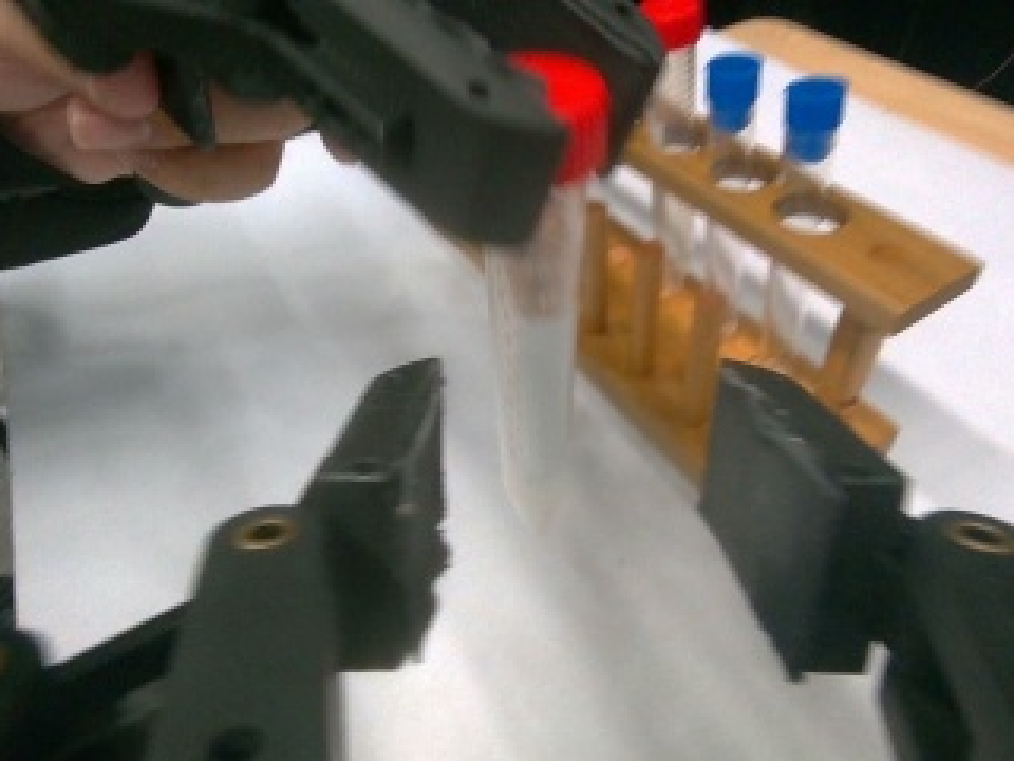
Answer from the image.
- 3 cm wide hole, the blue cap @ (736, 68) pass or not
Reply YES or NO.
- YES
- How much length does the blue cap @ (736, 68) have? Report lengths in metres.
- About 0.022 m
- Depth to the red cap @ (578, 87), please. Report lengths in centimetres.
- About 9.7 cm
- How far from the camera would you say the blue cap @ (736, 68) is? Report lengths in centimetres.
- About 20.4 cm
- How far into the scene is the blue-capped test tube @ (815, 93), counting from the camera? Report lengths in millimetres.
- About 189 mm
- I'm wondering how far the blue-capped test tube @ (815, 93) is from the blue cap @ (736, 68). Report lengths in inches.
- About 1.0 in
